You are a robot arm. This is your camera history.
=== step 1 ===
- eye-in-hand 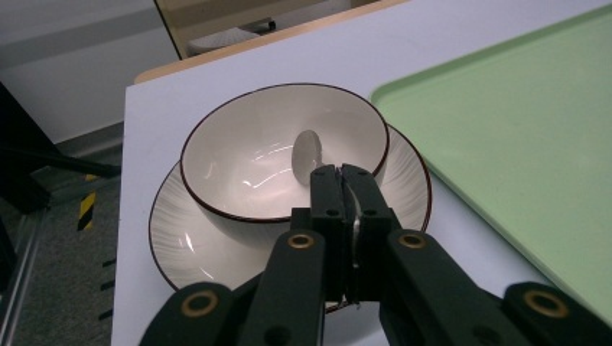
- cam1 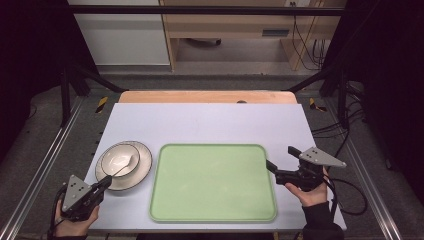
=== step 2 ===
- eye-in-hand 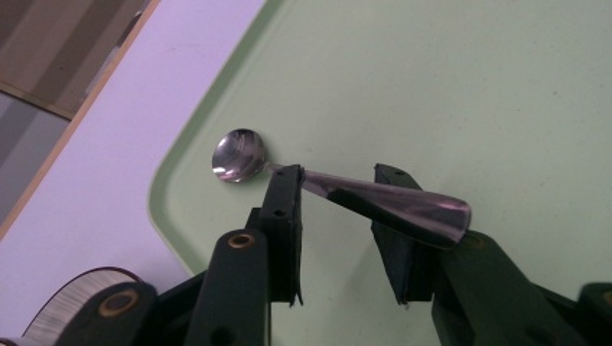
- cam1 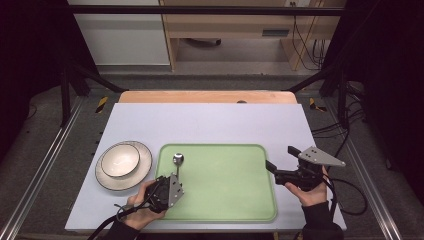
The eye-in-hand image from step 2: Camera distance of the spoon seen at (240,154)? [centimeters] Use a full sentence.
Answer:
The distance from the camera to the spoon seen at (240,154) is 19.0 cm.
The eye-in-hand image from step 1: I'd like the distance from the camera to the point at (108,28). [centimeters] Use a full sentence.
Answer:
The camera depth at the point at (108,28) is 116.1 cm.
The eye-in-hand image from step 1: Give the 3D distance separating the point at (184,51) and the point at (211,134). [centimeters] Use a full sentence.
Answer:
The estimated distance from the point at (211,134) to the point at (184,51) is 133.5 cm.
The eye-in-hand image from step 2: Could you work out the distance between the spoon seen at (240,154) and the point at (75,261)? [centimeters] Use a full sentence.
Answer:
As the crow flies, the spoon seen at (240,154) to the point at (75,261) is 19.5 cm.
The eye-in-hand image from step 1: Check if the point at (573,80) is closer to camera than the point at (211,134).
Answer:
no
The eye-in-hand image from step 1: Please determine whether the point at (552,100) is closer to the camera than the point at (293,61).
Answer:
yes
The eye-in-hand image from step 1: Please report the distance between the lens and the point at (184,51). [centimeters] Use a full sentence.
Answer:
Measured from the camera, the point at (184,51) is 134.0 cm away.
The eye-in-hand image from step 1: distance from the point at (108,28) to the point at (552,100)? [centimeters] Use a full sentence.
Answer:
Measured point to point, the point at (108,28) and the point at (552,100) are 138.9 cm apart.
